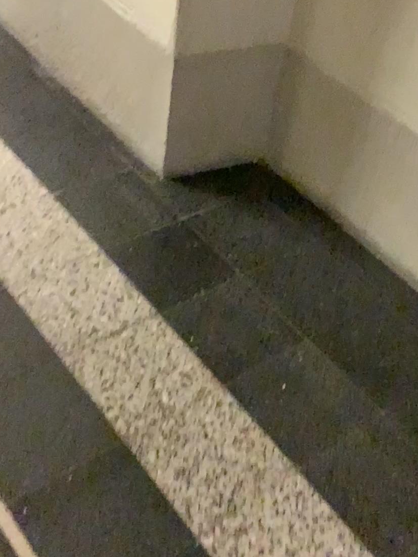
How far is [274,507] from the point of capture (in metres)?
1.26

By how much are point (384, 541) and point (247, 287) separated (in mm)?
560

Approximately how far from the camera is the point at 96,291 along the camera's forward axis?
154cm

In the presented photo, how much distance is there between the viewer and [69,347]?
4.70 ft

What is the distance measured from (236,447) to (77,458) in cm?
25

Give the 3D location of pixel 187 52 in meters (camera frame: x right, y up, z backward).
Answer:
(-0.04, 0.45, -1.61)

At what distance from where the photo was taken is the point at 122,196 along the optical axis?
5.72 feet

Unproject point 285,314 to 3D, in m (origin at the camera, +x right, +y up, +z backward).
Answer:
(0.15, -0.07, -1.55)

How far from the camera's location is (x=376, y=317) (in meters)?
1.57

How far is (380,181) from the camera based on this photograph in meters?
1.63

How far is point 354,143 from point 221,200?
0.32 metres

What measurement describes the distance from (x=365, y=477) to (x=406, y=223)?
546mm

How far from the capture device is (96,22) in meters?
1.82

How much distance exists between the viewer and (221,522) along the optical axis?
4.03 ft

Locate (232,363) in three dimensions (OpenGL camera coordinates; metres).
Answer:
(0.04, -0.15, -1.45)

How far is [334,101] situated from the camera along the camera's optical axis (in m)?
1.65
